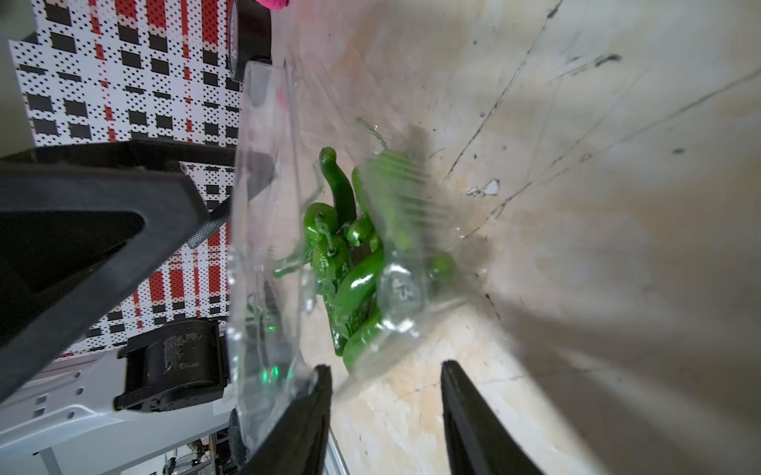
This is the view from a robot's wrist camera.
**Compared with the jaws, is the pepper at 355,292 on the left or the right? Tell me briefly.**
Confirmed: left.

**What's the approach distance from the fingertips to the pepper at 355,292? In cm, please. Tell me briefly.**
About 3.1 centimetres along the axis.

